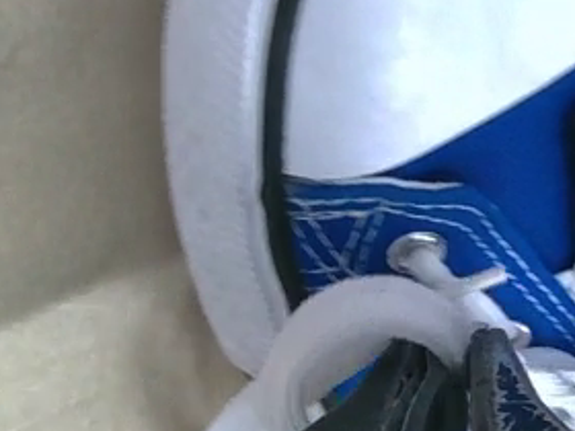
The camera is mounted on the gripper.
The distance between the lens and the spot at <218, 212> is 5.4 in.
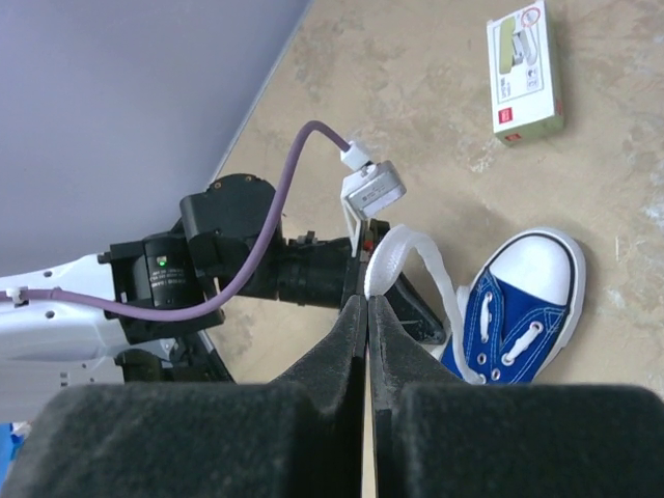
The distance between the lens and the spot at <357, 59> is 22.4 in.
